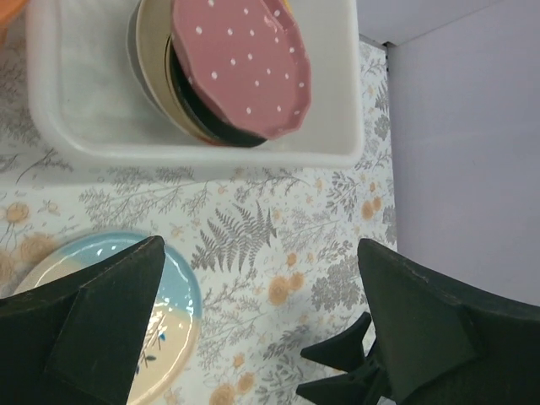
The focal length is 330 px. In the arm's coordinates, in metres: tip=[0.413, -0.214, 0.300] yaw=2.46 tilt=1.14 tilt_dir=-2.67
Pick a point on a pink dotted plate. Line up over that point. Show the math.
Pink dotted plate: at (240, 51)
Where the gripper would land: (96, 240)
Error right in the image: about 0.100 m
Error up in the image: about 0.200 m
Image right, in the arm's axes = (cos(yaw), sin(yaw)) = (cos(2.46), sin(2.46)) = (-0.777, 0.630)
Image up, in the arm's axes = (-sin(yaw), cos(yaw)) = (-0.630, -0.777)
Move = error right * image right + error up * image up = 0.100 * (-0.777, 0.630) + 0.200 * (-0.630, -0.777) = (-0.204, -0.092) m
Target = tip + move = (0.413, -0.214) + (-0.204, -0.092) = (0.209, -0.306) m
Distance to move = sqrt((-0.204)^2 + (-0.092)^2) = 0.224 m
Lined up to begin with (within 0.02 m)? 0.224 >= 0.02, so no
